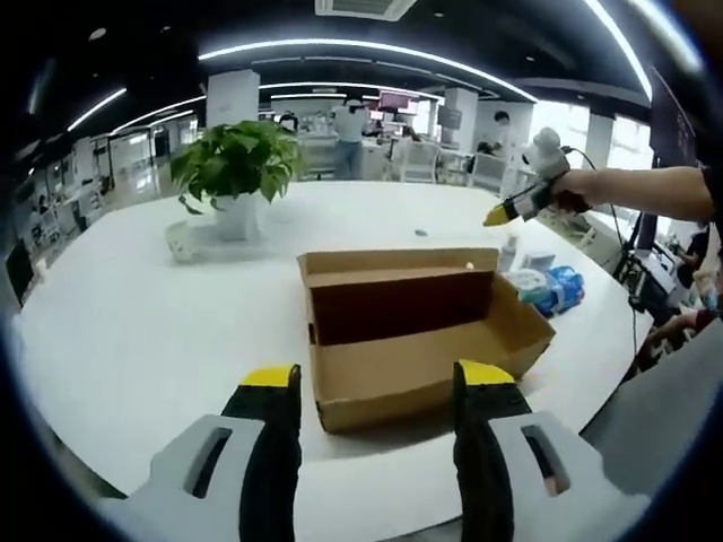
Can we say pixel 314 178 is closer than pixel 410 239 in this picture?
No

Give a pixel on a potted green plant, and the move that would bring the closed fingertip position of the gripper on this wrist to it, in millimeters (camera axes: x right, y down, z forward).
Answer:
(237,169), offset (-284, -254, 305)

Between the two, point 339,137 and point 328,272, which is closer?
point 328,272

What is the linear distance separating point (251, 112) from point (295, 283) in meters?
5.79

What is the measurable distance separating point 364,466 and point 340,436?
4.5cm

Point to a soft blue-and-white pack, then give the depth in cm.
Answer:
[554, 286], 37.5 cm

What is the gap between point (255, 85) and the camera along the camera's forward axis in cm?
387.6

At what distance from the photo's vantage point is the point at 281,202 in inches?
31.50

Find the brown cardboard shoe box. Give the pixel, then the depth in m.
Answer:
(418, 339), 0.341 m

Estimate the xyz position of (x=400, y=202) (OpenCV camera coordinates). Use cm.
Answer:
(11.0, -23.3, 88.1)

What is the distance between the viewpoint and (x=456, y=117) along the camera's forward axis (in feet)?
10.90

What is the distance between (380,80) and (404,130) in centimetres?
361.2

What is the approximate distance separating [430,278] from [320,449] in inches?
10.26

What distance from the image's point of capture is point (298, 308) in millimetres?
375

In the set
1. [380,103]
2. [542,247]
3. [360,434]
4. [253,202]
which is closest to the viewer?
[360,434]

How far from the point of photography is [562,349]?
0.32 m

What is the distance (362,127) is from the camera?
102.39 inches

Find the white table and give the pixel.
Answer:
[146, 326]

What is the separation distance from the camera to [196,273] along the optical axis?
1.368 feet

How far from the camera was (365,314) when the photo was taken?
0.32 m

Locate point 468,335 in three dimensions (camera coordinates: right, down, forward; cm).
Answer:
(15.5, 11.4, 34.9)
